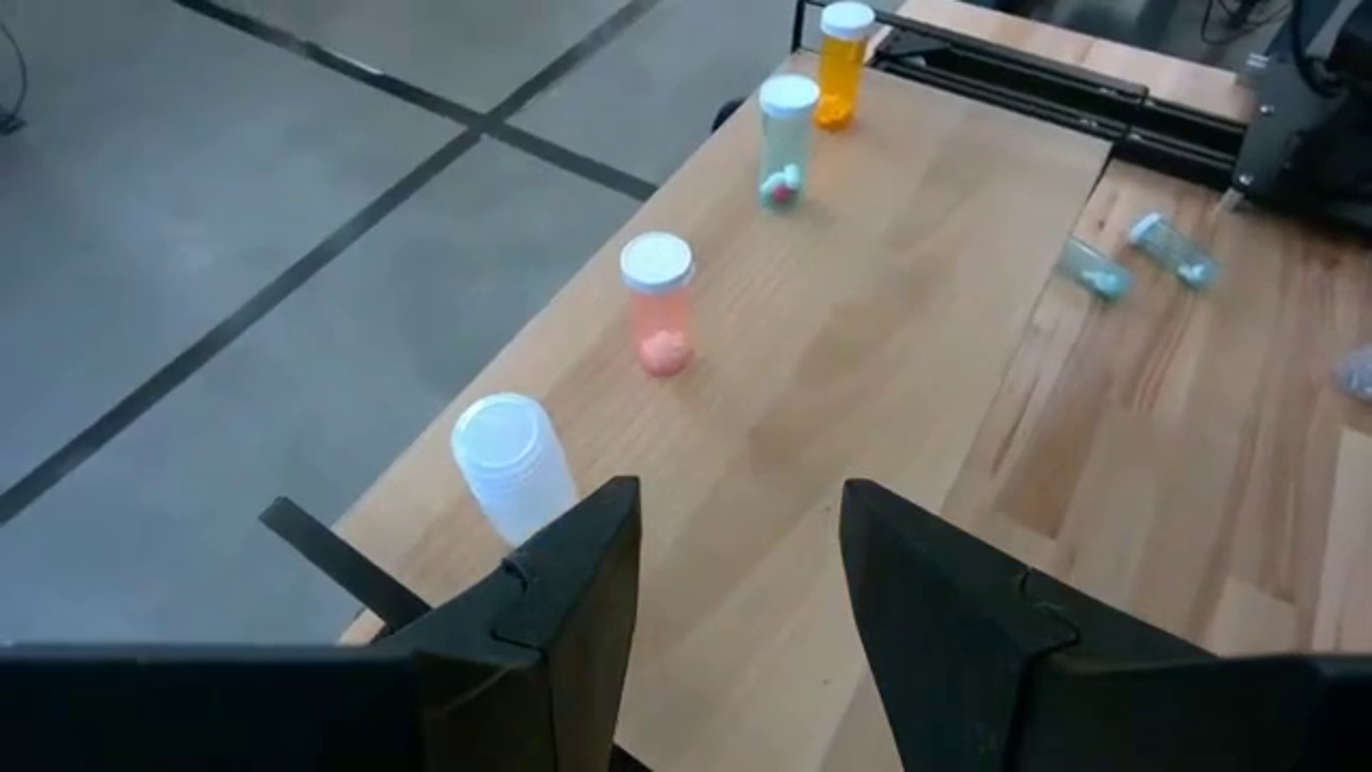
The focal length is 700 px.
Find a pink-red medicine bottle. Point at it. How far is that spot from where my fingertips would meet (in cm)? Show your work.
Where the fingertips would meet: pixel (754, 513), depth ~ 11.0 cm
Pink-red medicine bottle: pixel (654, 264), depth ~ 25.5 cm
Forward = object depth - fingertip depth = 25.5 - 11.0 = 14.5 cm
Right of the fingertips ~ -2.3 cm
Down from the fingertips ~ -6.6 cm
Total distance = sqrt(forward**2 + right**2 + down**2) = sqrt(14.5**2 + (-2.3)**2 + (-6.6)**2) = 16.1 cm
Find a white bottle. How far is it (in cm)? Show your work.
Pixel: (506, 449)
Edge pixels: (469, 487), (557, 443)
Span in pixels = sqrt((557 - 469)**2 + (487 - 443)**2) = 98 px
Real span ~ 3.1 cm
Distance = focal length * real span / span in pixels = 700 * 3.1 / 98 = 22.1 cm
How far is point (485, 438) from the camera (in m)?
0.22
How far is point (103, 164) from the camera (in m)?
1.97
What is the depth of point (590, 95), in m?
2.08
